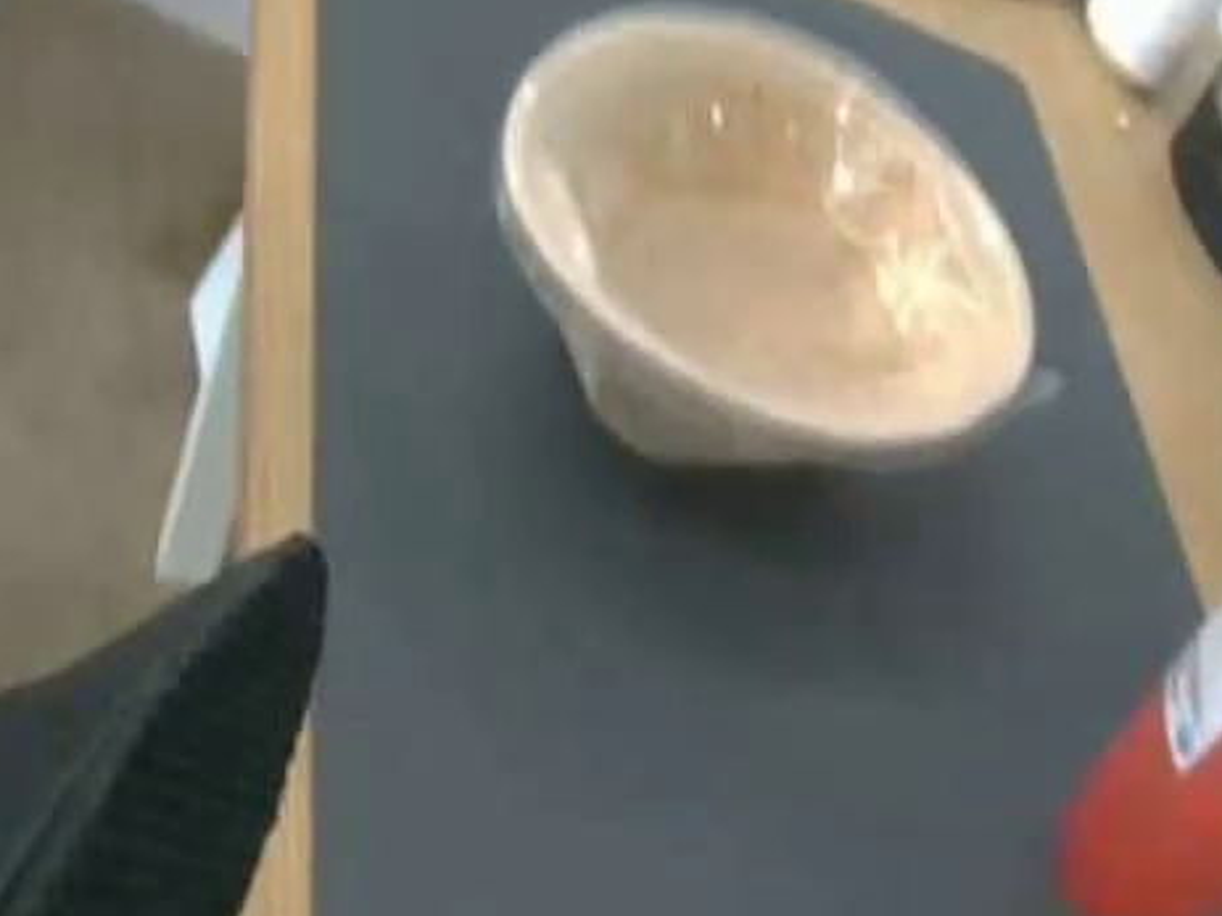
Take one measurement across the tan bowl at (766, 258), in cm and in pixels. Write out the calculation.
Actual size ~ 15.1 cm
Edges: (766, 22), (766, 463)
Size in pixels = 463 - 22 = 441 px
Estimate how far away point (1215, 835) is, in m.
0.411
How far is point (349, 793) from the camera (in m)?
0.352
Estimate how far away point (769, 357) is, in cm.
48.9
